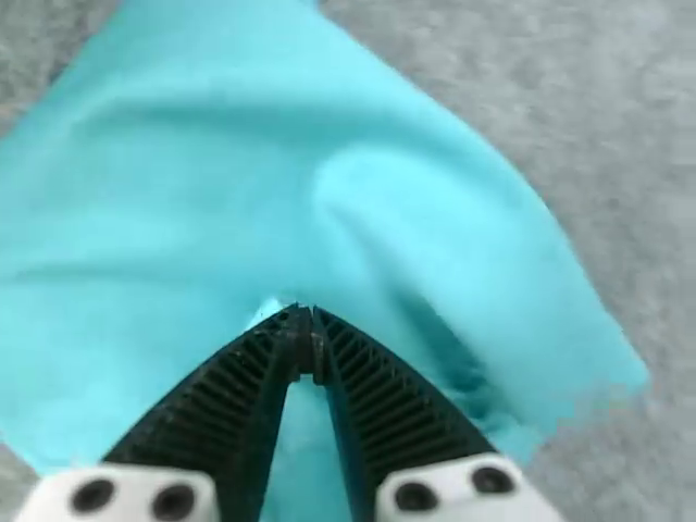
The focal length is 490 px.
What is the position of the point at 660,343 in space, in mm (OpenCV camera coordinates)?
(121, 34, 188)

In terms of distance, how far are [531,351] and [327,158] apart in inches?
3.46

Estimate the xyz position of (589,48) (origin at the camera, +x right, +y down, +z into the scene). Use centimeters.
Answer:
(7.9, -6.6, 15.8)

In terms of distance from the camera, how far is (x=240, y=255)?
14.6 centimetres

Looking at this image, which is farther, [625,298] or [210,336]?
[625,298]

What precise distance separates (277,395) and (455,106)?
0.344 ft

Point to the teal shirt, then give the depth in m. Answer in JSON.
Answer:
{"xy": [197, 163], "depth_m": 0.141}

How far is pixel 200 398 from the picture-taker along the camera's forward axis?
9.5cm

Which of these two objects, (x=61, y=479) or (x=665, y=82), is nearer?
(x=61, y=479)

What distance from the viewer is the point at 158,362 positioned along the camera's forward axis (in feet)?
0.471

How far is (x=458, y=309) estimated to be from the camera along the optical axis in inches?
5.98

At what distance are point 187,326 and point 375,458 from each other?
80 mm

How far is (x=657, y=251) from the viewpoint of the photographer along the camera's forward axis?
0.179 m

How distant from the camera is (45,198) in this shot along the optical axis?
0.446 ft

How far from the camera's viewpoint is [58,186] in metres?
0.136

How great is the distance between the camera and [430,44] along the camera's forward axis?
0.498ft

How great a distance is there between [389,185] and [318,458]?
0.282 feet

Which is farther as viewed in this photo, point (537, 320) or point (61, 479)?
point (537, 320)
